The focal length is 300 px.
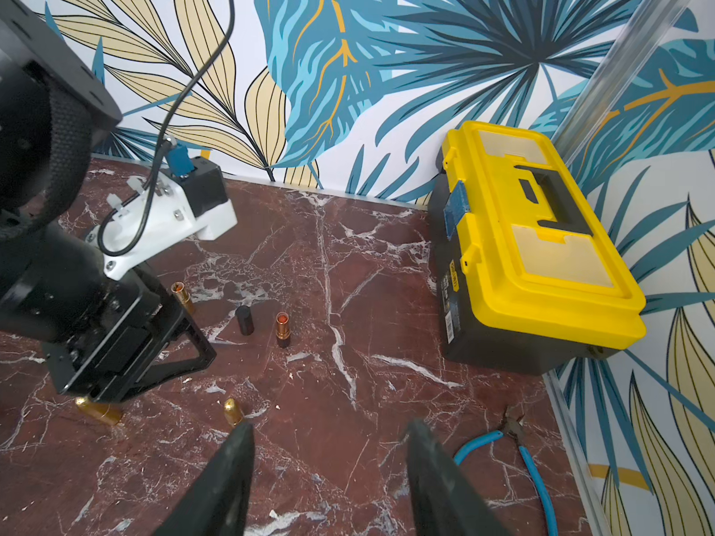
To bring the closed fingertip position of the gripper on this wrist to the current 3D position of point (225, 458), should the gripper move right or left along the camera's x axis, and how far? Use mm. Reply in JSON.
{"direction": "left", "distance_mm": 25}

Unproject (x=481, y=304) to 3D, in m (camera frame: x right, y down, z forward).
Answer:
(0.132, 0.037, 0.342)

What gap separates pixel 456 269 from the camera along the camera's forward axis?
455 mm

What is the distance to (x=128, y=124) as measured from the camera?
1.894 ft

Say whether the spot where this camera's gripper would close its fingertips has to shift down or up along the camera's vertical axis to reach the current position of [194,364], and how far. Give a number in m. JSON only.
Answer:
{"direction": "down", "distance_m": 0.021}

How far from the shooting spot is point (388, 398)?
41.2cm

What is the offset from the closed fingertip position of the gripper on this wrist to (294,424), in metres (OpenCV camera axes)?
(-0.071, 0.132, 0.276)

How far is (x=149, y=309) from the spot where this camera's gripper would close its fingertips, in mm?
134

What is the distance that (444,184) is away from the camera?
52.7 centimetres

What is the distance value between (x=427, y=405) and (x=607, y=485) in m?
0.246

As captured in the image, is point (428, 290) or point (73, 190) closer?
point (73, 190)

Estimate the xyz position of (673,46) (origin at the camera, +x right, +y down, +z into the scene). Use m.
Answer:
(0.405, -0.267, 0.430)

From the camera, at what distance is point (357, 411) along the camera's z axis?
15.53 inches

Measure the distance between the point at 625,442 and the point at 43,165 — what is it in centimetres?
59.9

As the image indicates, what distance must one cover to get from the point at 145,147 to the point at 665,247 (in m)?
0.884

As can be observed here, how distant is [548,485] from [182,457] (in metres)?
0.433

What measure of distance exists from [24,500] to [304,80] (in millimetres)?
632

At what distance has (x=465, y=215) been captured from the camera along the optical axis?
16.38 inches

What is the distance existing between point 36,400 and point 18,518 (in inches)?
4.47

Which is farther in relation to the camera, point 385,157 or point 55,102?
point 385,157

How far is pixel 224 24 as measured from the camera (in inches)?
18.12

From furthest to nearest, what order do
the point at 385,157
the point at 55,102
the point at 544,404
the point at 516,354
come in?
the point at 385,157 → the point at 544,404 → the point at 516,354 → the point at 55,102

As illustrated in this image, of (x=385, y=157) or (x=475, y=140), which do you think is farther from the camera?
(x=385, y=157)

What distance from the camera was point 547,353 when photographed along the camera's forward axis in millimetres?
404

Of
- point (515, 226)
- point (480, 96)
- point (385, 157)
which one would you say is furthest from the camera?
point (385, 157)

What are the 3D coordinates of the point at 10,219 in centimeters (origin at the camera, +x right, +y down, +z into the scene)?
(-16.0, -2.1, 12.3)

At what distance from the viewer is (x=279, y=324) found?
0.380 meters
